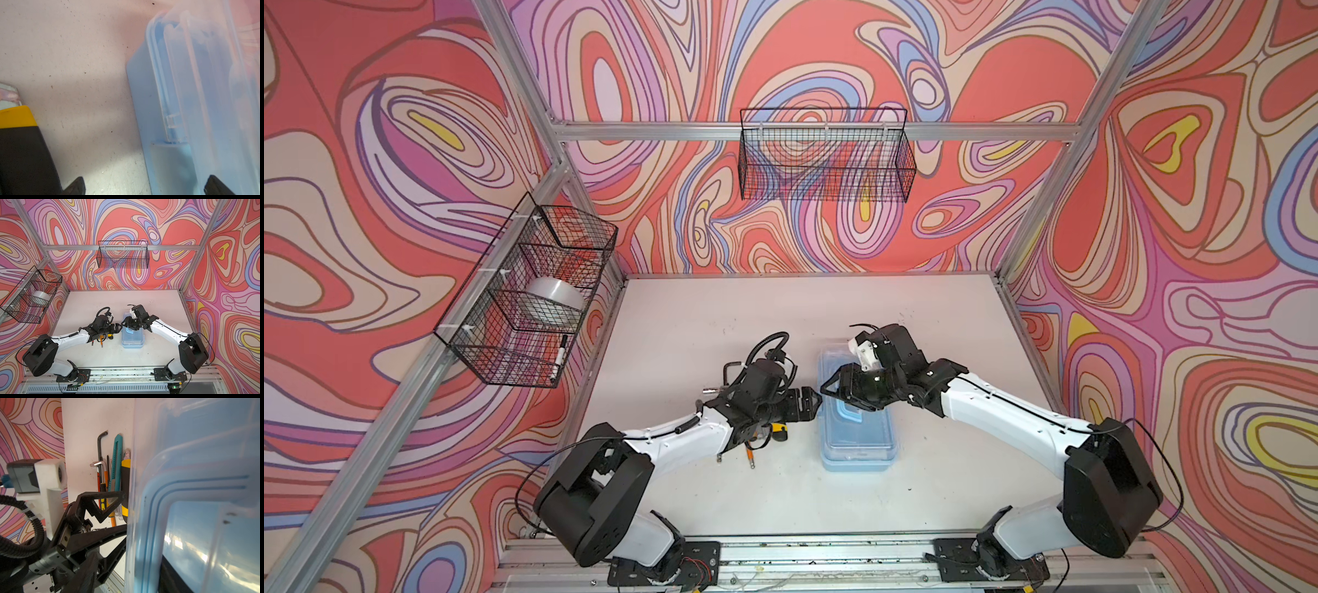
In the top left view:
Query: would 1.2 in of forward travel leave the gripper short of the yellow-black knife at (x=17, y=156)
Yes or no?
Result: No
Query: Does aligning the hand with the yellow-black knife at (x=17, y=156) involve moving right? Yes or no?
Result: No
